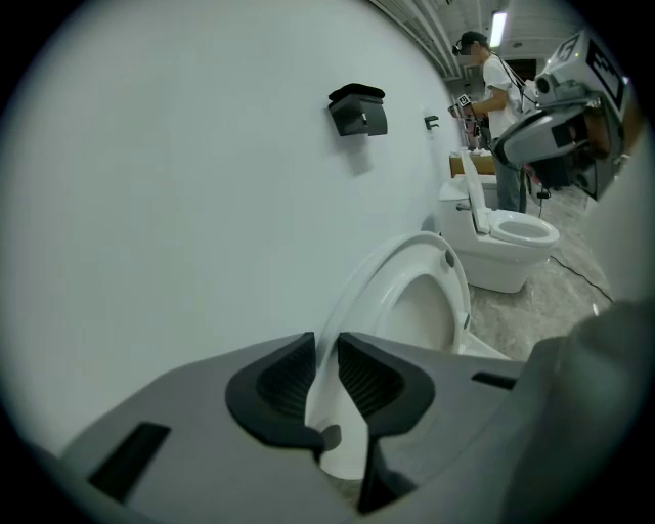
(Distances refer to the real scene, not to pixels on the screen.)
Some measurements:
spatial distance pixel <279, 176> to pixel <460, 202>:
0.854 m.
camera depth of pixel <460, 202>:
0.620 m.
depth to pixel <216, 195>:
0.265 m.
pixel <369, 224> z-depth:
0.569 m.
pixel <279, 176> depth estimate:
0.339 m.
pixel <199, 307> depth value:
0.272 m.
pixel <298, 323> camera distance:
0.436 m.
